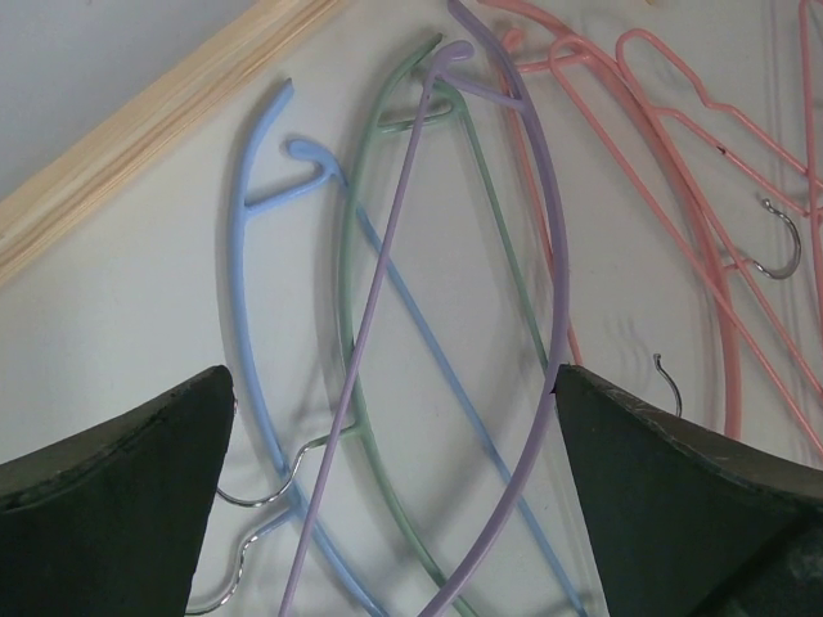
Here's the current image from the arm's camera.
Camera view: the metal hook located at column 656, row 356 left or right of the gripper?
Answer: Confirmed: right.
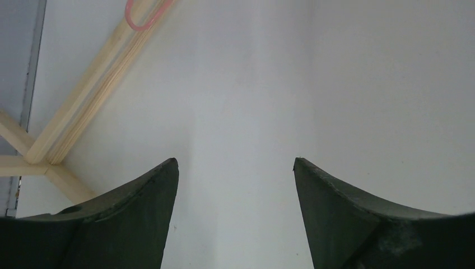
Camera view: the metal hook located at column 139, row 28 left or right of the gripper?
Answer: Confirmed: left.
